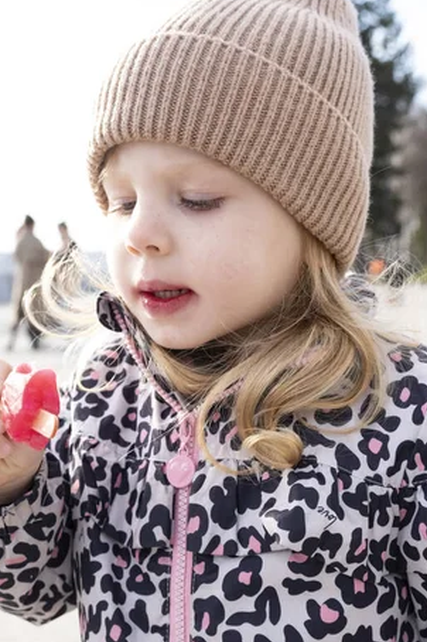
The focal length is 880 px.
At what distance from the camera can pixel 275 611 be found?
1261mm

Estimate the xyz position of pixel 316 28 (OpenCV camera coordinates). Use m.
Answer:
(0.17, -0.49, 1.52)

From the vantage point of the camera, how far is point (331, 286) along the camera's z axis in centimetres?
153

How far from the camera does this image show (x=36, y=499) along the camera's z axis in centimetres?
141

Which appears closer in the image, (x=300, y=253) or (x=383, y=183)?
(x=300, y=253)

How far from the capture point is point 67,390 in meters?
1.65

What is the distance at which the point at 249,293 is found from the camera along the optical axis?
1408 mm

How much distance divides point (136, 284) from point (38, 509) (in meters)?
0.39

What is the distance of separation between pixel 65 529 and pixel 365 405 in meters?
0.55

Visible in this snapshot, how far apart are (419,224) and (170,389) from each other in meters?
38.9

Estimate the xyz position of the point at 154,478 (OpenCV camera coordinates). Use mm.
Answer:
(-93, 249, 1388)

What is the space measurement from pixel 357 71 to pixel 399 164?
141ft

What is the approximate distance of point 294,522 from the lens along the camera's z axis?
1256mm

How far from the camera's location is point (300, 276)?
153 cm

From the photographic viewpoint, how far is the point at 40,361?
9.73 m

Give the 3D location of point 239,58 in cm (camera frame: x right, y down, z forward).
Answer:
(4, -42, 145)

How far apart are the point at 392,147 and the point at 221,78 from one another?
37018mm

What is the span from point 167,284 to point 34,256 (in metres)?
9.85

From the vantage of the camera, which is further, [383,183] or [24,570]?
[383,183]

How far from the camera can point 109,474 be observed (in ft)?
4.75

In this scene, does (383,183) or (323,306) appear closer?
(323,306)
